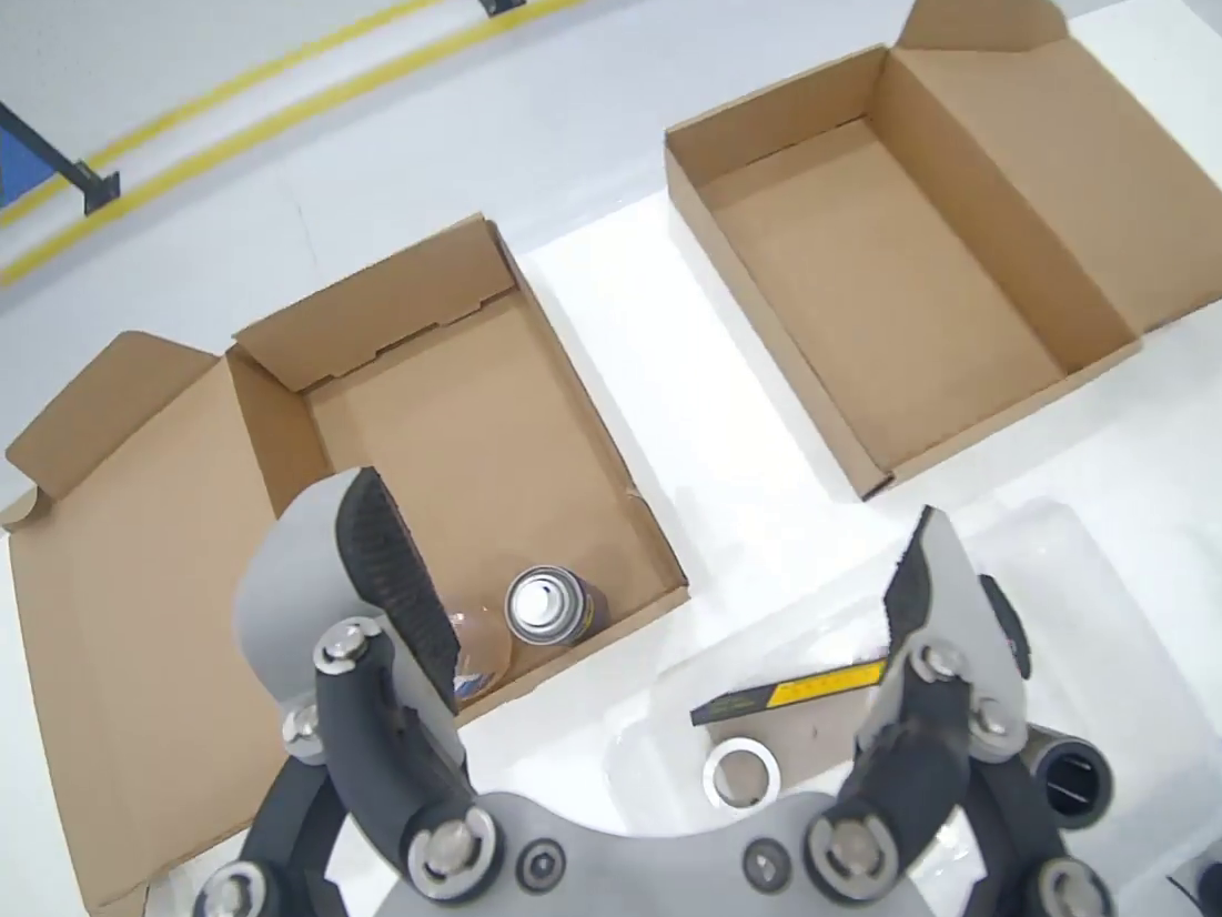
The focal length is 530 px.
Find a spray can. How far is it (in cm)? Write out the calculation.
Position in the image: (543, 606)
Edge pixels: (556, 566), (556, 646)
Apparent span = 646 - 566 = 80 px
Real span ~ 4.3 cm
Distance from the camera = focal length * real span / apparent span = 530 * 4.3 / 80 = 28.5 cm
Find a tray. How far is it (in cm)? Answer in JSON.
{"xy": [1112, 612], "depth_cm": 28.4}
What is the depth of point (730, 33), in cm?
167.1
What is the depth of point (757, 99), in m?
0.418
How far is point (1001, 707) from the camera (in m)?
0.083
